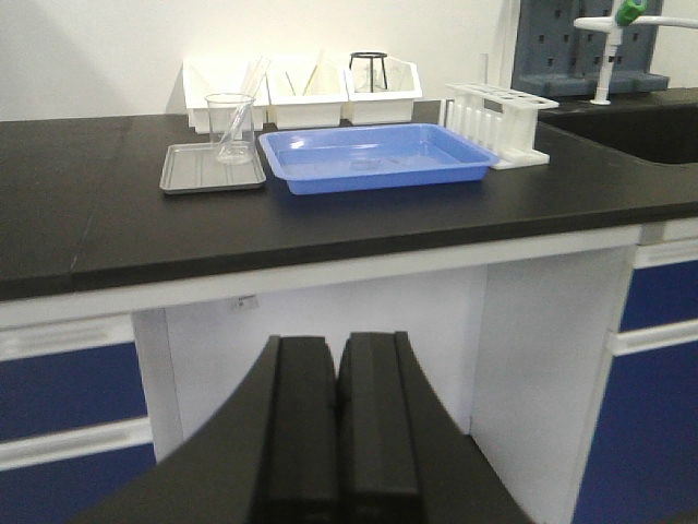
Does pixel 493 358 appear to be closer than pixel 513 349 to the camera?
No

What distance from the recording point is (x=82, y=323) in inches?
22.84

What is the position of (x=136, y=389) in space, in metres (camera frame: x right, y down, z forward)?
(-0.232, 0.178, 0.629)

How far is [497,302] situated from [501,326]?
1.99 inches

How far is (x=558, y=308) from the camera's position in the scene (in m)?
0.928

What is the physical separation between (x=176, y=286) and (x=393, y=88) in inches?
32.16

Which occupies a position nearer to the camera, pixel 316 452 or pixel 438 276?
pixel 316 452

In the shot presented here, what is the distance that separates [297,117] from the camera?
108.0cm

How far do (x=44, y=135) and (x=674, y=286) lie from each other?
1118 millimetres

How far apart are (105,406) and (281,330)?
484 millimetres

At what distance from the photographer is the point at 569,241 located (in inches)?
27.07

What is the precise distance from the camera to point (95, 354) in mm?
597

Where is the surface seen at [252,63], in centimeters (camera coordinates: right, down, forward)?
(-18.5, -38.7, 119.7)

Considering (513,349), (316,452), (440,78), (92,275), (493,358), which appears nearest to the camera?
(316,452)

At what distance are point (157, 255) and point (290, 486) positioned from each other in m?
0.523

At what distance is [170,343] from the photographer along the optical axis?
1022mm

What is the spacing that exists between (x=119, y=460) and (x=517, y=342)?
29.83 inches

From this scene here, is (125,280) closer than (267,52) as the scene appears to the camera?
Yes

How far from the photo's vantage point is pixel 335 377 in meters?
0.108

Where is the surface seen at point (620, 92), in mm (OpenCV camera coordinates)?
(724, -369, 1367)

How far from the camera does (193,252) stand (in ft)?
1.882

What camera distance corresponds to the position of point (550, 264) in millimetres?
938

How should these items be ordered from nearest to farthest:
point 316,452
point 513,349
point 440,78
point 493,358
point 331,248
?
1. point 316,452
2. point 331,248
3. point 513,349
4. point 493,358
5. point 440,78
